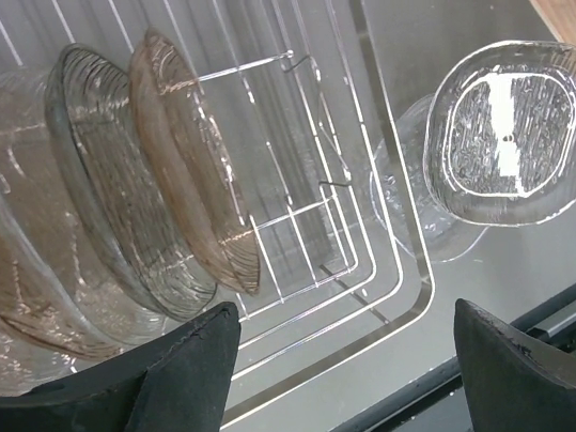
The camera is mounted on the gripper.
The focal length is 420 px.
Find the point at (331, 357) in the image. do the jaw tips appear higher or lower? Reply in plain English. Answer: The jaw tips are higher in the image.
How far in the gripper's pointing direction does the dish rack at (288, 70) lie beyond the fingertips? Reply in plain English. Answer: 23.5 centimeters forward.
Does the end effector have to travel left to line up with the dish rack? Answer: Yes.
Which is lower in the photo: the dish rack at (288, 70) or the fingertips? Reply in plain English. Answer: The fingertips are lower in the photo.
